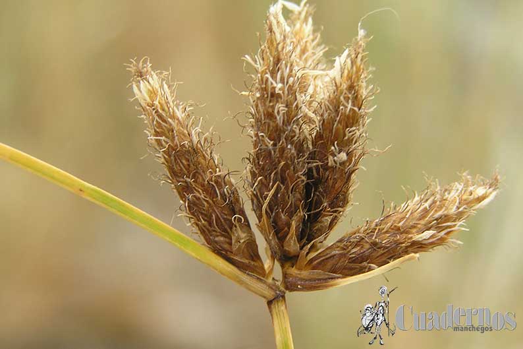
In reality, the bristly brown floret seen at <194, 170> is 0.004 meters wide.
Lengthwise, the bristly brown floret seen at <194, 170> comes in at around 0.019 meters.
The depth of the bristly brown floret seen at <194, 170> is 0.056 meters.
